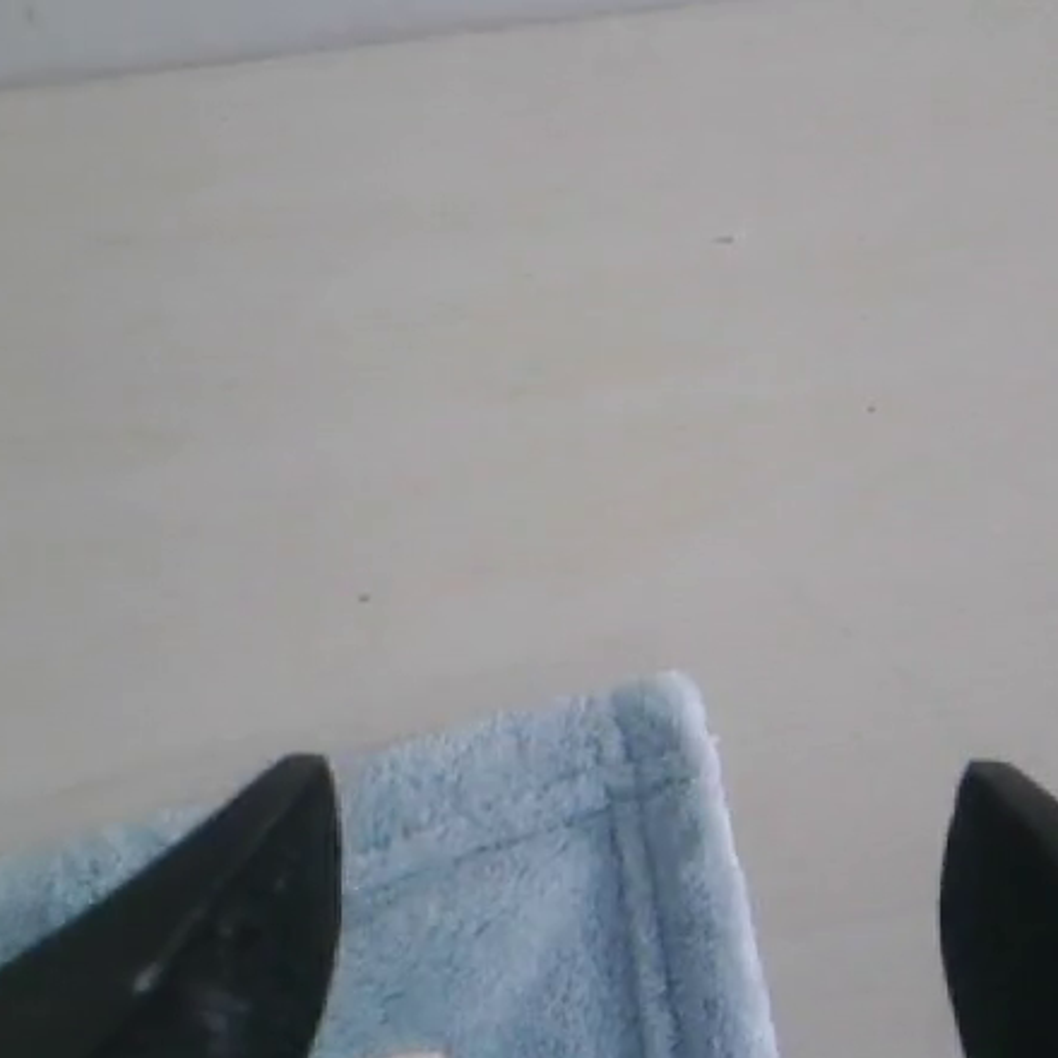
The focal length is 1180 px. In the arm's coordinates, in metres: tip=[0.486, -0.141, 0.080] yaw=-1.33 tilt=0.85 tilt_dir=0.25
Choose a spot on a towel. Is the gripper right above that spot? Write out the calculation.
Towel: pixel (539, 840)
Going straight down, the gripper lands at: (643, 976)
Gap right in the image ≈ -0.019 m
Gap up in the image ≈ 0.022 m
Image right, in the arm's axes = (cos(yaw), sin(yaw)) = (cos(-1.33), sin(-1.33)) = (0.238, -0.971)
Image up, in the arm's axes = (-sin(yaw), cos(yaw)) = (0.971, 0.238)
Move = gap right × image right + gap up × image up = -0.019 × (0.238, -0.971) + 0.022 × (0.971, 0.238) = (0.017, 0.024) m
New position = tip + move = (0.486, -0.141) + (0.017, 0.024) = (0.503, -0.117) m
Distance to move = √(0.017² + 0.024²) = 0.029 m
Lined up (within 0.02 m)? 0.029 ≥ 0.02, so no
